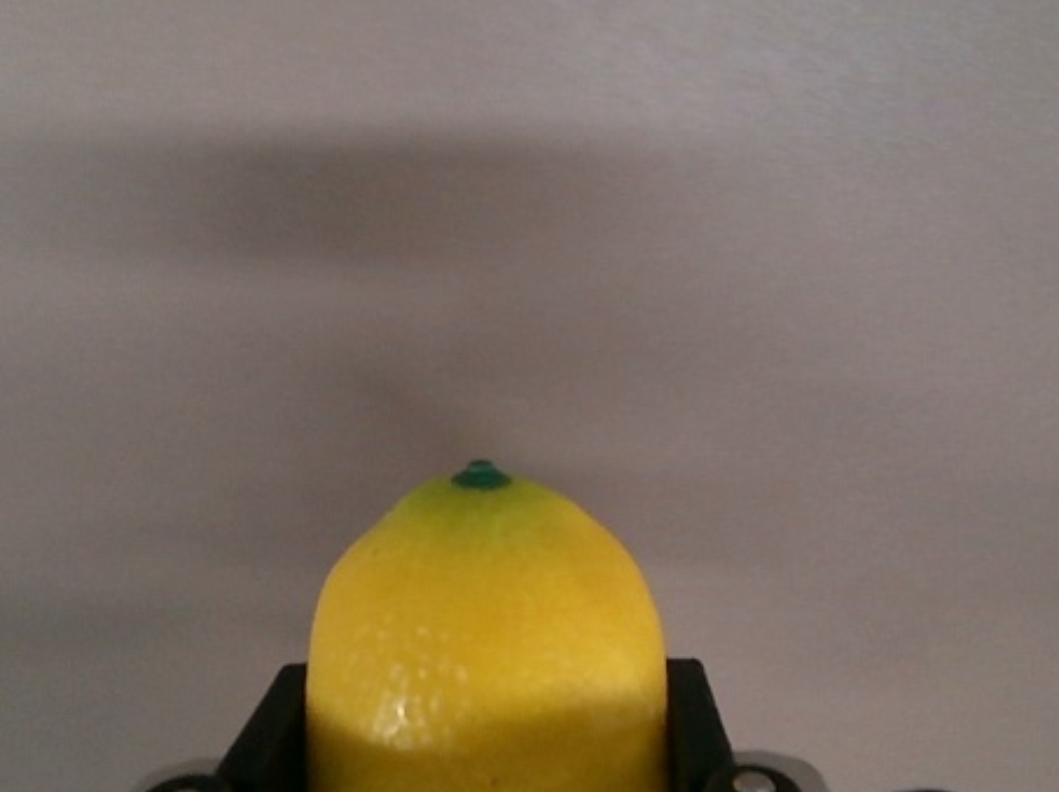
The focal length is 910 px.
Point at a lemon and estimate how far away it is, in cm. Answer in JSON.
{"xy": [485, 667], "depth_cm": 12.4}
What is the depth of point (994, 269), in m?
0.232
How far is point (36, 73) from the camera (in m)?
0.222
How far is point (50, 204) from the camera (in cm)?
23.1
